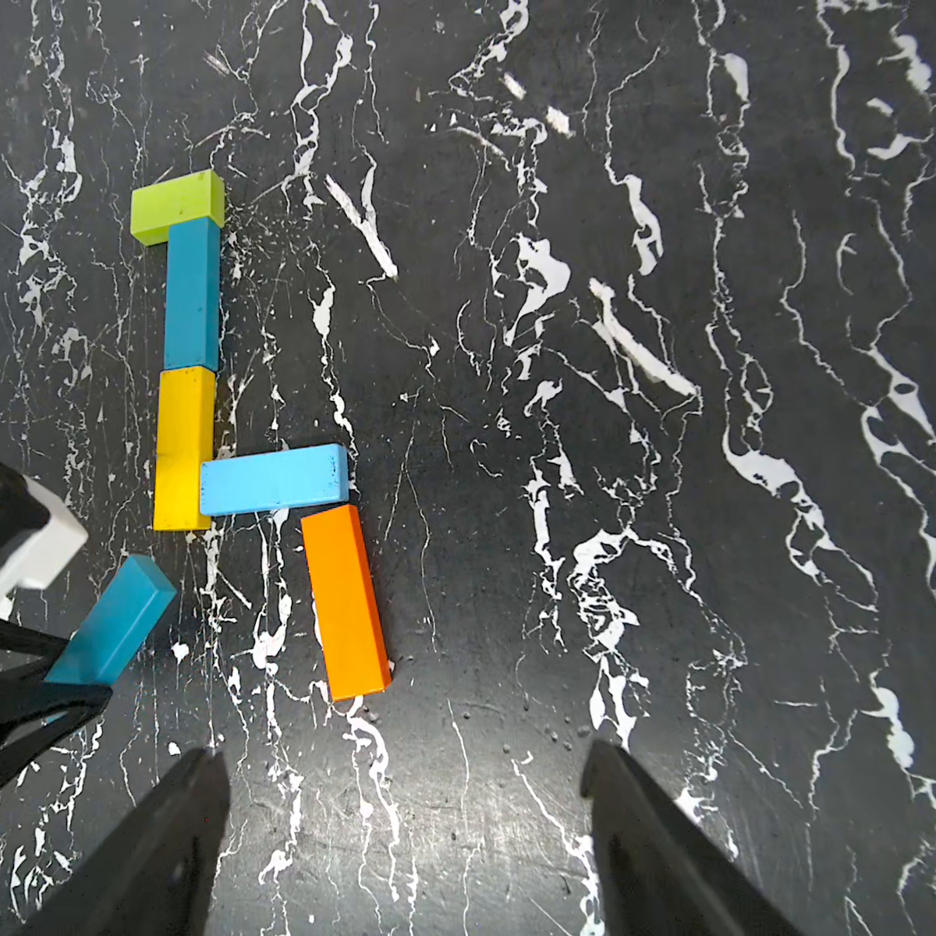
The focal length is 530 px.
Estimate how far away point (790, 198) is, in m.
0.245
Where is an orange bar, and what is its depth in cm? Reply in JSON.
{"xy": [359, 671], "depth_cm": 26.2}
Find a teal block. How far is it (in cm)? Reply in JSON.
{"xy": [192, 294], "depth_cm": 31.9}
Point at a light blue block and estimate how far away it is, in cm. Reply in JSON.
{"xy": [301, 476], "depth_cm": 28.4}
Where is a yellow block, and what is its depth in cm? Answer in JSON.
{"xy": [187, 388], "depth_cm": 31.3}
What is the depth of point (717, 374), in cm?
24.5
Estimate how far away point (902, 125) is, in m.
0.235
